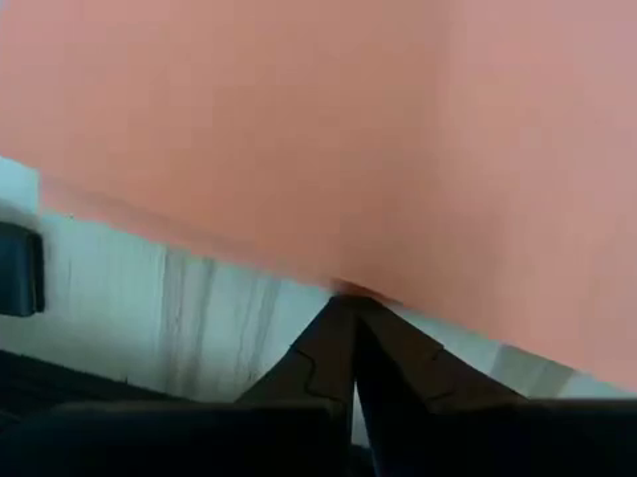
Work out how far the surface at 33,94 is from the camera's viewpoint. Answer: 3.8 in
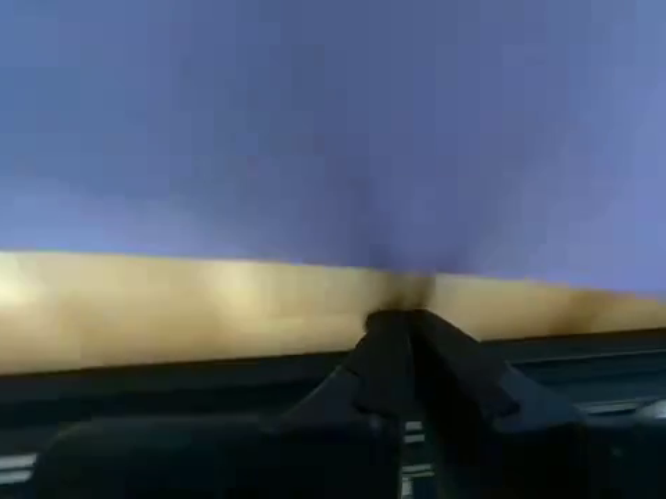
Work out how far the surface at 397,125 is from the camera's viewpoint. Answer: 3.2 in
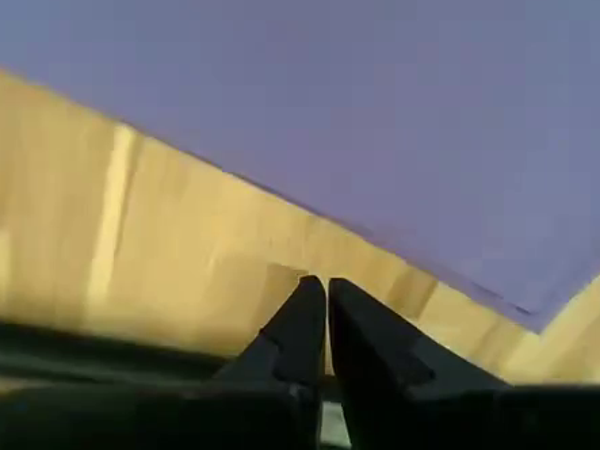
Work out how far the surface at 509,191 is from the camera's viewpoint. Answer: 8.0 in
